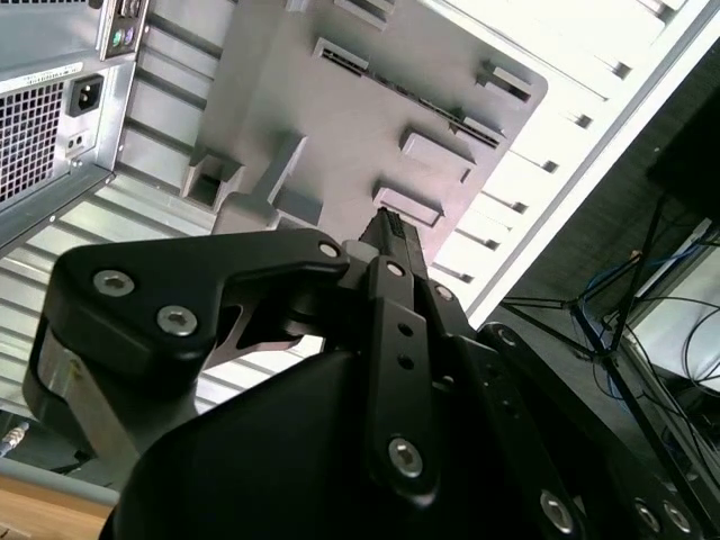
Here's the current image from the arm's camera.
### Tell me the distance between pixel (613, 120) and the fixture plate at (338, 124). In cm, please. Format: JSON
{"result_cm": 20.7}

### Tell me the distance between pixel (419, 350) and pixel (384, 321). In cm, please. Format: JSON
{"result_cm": 1.0}

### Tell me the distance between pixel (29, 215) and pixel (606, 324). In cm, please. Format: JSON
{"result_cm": 144.8}

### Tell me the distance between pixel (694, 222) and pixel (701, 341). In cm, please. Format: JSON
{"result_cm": 41.5}

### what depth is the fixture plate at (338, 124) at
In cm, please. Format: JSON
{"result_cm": 33.2}

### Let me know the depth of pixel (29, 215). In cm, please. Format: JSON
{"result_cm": 27.6}

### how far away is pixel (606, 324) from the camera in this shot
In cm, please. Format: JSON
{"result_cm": 134.2}

